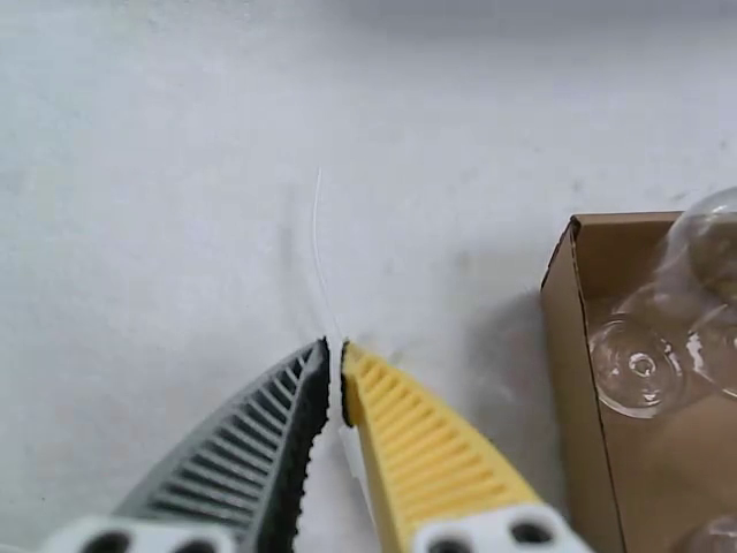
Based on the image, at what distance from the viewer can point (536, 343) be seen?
200 mm

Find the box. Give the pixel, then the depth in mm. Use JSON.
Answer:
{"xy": [576, 381], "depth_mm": 171}

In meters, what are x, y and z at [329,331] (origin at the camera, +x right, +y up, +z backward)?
(-0.016, -0.021, -0.204)

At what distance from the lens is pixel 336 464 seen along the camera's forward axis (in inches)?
7.23

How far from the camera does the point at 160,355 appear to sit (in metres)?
0.202

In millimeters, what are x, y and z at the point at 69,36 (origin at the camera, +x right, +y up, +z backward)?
(-166, 133, -286)

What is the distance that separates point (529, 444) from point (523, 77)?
0.594 ft

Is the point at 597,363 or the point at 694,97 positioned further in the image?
the point at 694,97

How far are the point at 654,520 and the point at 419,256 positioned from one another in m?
0.125

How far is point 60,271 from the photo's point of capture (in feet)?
0.724

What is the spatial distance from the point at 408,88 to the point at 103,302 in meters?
0.174

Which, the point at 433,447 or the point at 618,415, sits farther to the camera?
the point at 618,415

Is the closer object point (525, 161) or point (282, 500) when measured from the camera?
point (282, 500)

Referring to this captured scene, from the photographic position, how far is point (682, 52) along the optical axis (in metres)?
0.272

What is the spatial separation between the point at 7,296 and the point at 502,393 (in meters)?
0.203

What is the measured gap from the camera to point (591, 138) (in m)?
0.246

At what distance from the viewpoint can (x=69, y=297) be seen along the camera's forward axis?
0.705ft

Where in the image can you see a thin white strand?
(314, 232)

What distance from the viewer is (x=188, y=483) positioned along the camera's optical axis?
0.081 meters
